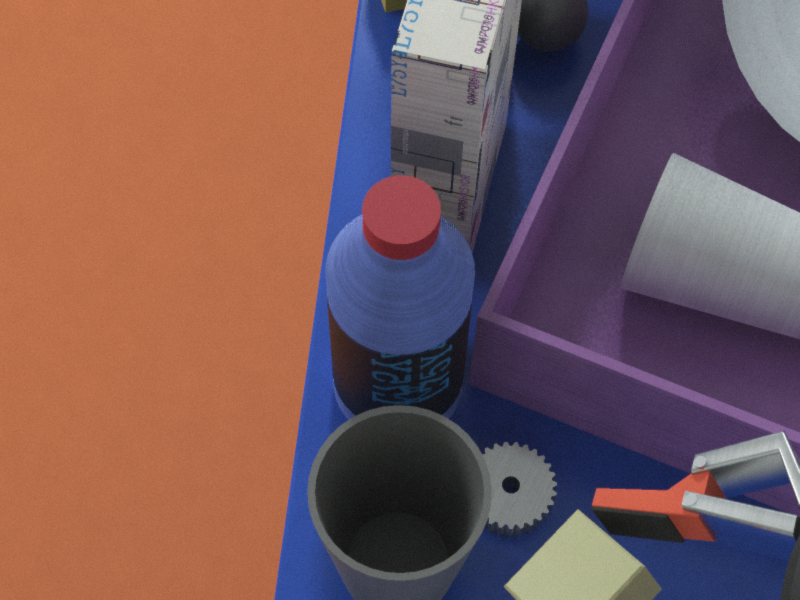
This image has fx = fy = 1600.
**Let me know the depth of the gear at (527,485).**
About 72 cm from the camera.

**Need depth of the box at (453,99) from the camera.**
65 cm or so.

**I want to know how far the spot at pixel (307,149) is from the camera.**
Roughly 182 cm.

**State how much farther from the camera the spot at pixel (301,386) is than the bottle at (399,302).**
About 106 cm.

**How far is it from the box at (453,99) over to the gear at (527,485)?**
My estimate is 19 cm.

**What is the distance between the camera and the cup at (399,502)?**
Somewhere near 72 cm.

**What is the distance between the camera and the spot at pixel (528,482)?**
72 cm or so.

